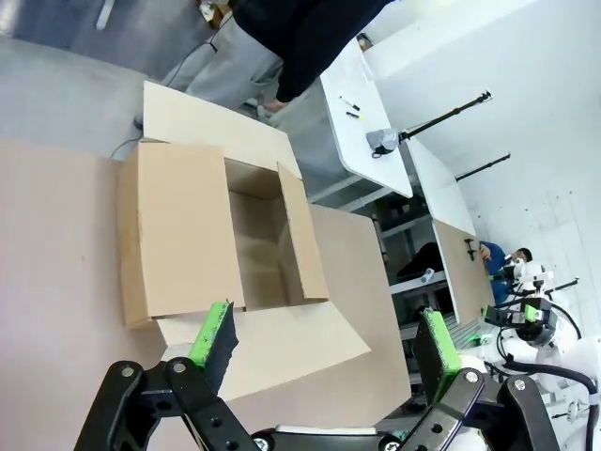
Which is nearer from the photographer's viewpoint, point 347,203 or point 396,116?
point 396,116

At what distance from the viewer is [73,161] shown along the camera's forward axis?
1.461 ft

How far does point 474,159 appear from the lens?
2.708 metres

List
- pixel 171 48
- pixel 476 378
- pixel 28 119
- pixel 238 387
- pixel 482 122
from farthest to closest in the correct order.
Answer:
pixel 482 122, pixel 171 48, pixel 28 119, pixel 238 387, pixel 476 378

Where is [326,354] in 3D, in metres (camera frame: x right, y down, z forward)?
(0.039, 0.189, 0.496)

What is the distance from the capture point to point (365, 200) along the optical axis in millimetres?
2190

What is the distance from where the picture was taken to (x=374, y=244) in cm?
106.0

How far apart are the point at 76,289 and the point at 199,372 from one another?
414 millimetres

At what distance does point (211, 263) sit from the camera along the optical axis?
18.35 inches

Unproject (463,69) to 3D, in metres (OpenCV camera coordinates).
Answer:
(0.953, -0.946, 1.690)

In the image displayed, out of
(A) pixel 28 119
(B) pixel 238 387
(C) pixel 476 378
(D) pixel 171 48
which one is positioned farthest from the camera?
(D) pixel 171 48

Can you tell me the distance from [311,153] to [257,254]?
1891 mm

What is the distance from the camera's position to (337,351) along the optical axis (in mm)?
514

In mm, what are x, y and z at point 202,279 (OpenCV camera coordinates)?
(-133, 66, 445)

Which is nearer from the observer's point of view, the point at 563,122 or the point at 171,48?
the point at 171,48

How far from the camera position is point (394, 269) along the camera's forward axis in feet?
9.589

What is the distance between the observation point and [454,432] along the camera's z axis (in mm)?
71

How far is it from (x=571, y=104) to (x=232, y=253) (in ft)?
9.663

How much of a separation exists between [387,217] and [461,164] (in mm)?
842

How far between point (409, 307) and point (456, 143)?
144.9 centimetres

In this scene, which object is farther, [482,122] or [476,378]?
[482,122]

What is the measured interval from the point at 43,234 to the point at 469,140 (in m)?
2.736

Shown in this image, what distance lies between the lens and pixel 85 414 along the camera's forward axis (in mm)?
339
